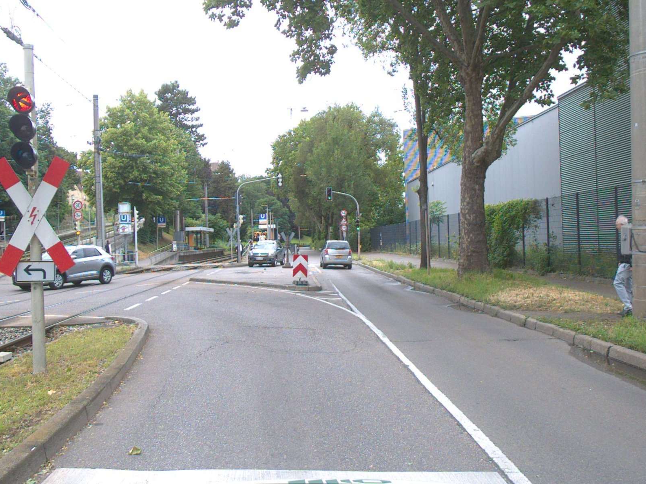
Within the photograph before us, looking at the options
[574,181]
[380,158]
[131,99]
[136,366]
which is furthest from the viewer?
[380,158]

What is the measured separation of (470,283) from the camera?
59.8 feet

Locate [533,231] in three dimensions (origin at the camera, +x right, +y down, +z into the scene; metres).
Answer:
(8.19, -0.38, 25.61)

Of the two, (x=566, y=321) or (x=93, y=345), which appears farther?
(x=566, y=321)

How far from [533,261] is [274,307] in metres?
13.7

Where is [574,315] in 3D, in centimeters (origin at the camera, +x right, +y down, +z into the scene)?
(482, 134, 1262)

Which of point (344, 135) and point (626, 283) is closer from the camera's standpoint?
point (626, 283)

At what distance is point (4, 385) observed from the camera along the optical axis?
6606 mm

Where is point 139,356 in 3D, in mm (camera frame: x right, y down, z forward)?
(-2387, 1429, 8445)

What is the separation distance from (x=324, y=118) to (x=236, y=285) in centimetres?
5375

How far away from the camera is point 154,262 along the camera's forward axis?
175 ft

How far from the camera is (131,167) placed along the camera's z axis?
187 feet

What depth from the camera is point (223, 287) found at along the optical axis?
72.8 feet

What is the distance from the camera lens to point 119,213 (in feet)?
196

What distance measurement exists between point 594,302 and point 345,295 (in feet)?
26.1

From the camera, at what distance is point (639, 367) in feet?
28.4

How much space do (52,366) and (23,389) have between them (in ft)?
4.01

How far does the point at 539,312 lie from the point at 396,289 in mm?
9165

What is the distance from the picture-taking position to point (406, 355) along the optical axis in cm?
915

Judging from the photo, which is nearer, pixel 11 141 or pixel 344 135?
pixel 344 135

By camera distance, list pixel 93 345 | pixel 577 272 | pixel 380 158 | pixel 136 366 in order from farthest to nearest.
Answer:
pixel 380 158 → pixel 577 272 → pixel 93 345 → pixel 136 366

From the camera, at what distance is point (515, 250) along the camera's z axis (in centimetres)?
2767

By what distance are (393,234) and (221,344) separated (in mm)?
50789
